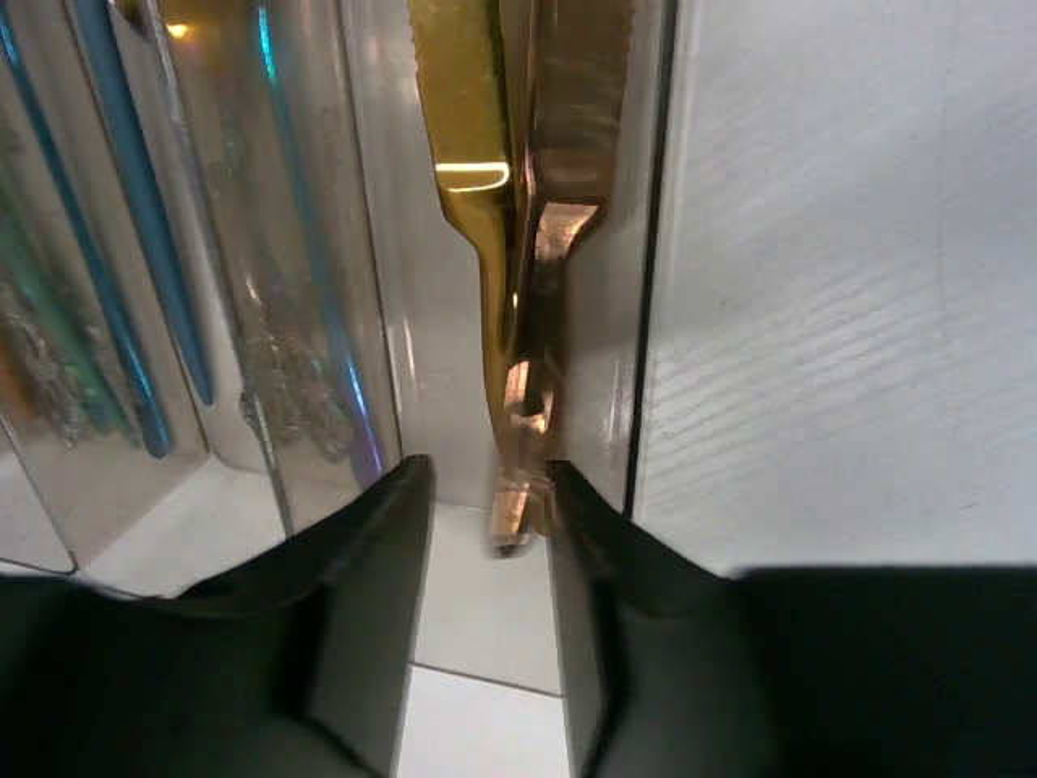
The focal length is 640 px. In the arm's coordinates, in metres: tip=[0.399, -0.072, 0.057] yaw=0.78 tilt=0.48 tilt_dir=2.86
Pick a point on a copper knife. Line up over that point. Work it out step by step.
Copper knife: pixel (558, 243)
Going straight down, the gripper lands at: (513, 426)
Offset right in the picture ≈ 0.012 m
Offset up in the picture ≈ 0.050 m
Picture right, in the arm's axes = (cos(yaw), sin(yaw)) = (cos(0.78), sin(0.78)) = (0.711, 0.703)
Picture up, in the arm's axes = (-sin(yaw), cos(yaw)) = (-0.703, 0.711)
Move = offset right × picture right + offset up × picture up = 0.012 × (0.711, 0.703) + 0.050 × (-0.703, 0.711) = (-0.027, 0.044) m
Goal = tip + move = (0.399, -0.072) + (-0.027, 0.044) = (0.372, -0.028) m
Length of the move = √((-0.027)² + 0.044²) = 0.052 m
Lined up before moving (within 0.02 m)? 0.052 ≥ 0.02, so no
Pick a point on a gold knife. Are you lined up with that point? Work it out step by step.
Gold knife: pixel (462, 128)
Going straight down, the gripper lands at: (513, 426)
Offset right in the picture ≈ -0.007 m
Offset up in the picture ≈ 0.074 m
Picture right, in the arm's axes = (cos(yaw), sin(yaw)) = (cos(0.78), sin(0.78)) = (0.711, 0.703)
Picture up, in the arm's axes = (-sin(yaw), cos(yaw)) = (-0.703, 0.711)
Move = offset right × picture right + offset up × picture up = -0.007 × (0.711, 0.703) + 0.074 × (-0.703, 0.711) = (-0.057, 0.048) m
Goal = tip + move = (0.399, -0.072) + (-0.057, 0.048) = (0.342, -0.024) m
Length of the move = √((-0.057)² + 0.048²) = 0.075 m
Lined up (within 0.02 m)? 0.075 ≥ 0.02, so no
